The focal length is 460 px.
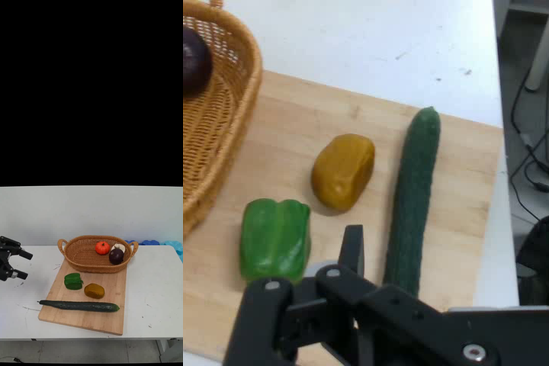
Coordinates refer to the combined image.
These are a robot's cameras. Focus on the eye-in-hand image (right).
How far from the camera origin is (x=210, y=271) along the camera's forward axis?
46.7cm

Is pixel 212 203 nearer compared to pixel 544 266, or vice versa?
pixel 212 203

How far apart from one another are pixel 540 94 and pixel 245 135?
47.33 inches

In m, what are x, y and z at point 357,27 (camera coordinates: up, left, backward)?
(0.239, 0.013, -0.713)

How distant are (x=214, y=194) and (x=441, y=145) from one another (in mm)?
269

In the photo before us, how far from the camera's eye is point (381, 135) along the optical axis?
0.57m

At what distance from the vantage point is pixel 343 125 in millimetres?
582

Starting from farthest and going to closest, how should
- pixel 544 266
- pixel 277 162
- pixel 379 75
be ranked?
1. pixel 544 266
2. pixel 379 75
3. pixel 277 162

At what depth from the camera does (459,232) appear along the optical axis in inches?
19.63

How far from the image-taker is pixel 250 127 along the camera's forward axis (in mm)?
575

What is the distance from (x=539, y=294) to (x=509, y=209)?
20.69 inches

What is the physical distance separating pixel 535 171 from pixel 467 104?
740mm

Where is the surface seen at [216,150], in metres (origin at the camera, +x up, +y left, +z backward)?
(0.037, 0.172, -0.543)

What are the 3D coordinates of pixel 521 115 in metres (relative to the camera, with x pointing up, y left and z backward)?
(0.210, -0.484, -1.417)

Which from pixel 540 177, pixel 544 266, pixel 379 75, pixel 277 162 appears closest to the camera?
pixel 277 162

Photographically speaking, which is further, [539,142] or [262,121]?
[539,142]

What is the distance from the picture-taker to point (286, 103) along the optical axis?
0.60m

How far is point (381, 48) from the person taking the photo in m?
0.69

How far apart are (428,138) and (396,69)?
18.5cm

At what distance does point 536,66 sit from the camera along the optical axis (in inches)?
55.44

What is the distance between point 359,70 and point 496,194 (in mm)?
266

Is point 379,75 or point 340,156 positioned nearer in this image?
point 340,156

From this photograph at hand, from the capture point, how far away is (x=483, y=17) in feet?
2.44
